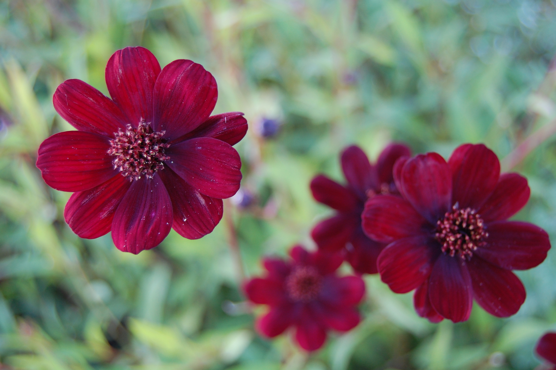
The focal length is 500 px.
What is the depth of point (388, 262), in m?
0.11
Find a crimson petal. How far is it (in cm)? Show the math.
Location: (75, 160)
Edges: (36, 160), (111, 161)
Size in the image = sqrt((111 - 36)**2 + (161 - 160)**2) = 75 px
Actual size ~ 1.7 cm
Depth = focal length * actual size / size in the image = 500 * 1.7 / 75 = 11.3 cm
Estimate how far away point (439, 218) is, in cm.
12.5
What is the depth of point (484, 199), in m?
0.12
